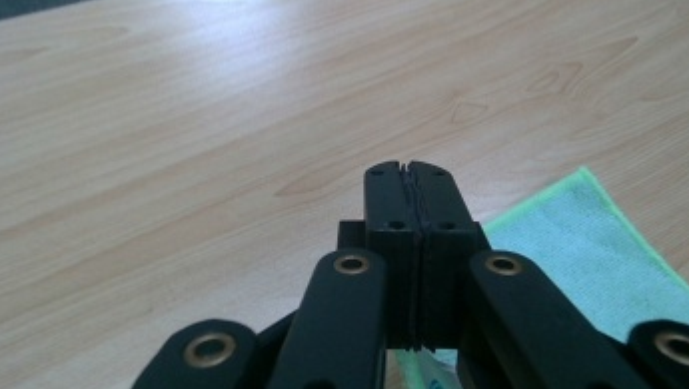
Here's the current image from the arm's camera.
[request] distance camera the spot at (570, 276)
1. 23.1 cm
2. 11.7 cm
[reply] 1. 23.1 cm
[request] How far is the spot at (548, 148) from me, looking through this camera?
1. 52.6 cm
2. 27.8 cm
[reply] 2. 27.8 cm
[request] What distance separates the spot at (428, 136) from the camera?
1. 16.7 cm
2. 27.8 cm
3. 10.0 cm
[reply] 2. 27.8 cm
[request] Could you tell me how far apart the spot at (648, 54) and the spot at (216, 124) really are?
1. 17.2 cm
2. 34.0 cm
3. 132.7 cm
4. 67.1 cm
[reply] 2. 34.0 cm
